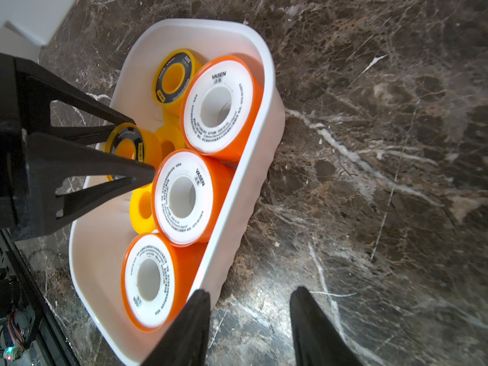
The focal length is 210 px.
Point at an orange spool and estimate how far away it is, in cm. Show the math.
Pixel: (160, 267)
Edges: (137, 327), (169, 241)
Size in the image = √((169 − 137)² + (327 − 241)²) = 92 px
Physical size ≈ 7.2 cm
Depth = focal length × physical size ÷ size in the image = 210 × 7.2 ÷ 92 = 16.4 cm
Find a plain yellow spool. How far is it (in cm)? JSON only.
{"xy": [139, 206], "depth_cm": 22.5}
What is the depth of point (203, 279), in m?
0.13
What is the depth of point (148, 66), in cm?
20.6
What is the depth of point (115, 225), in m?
0.23
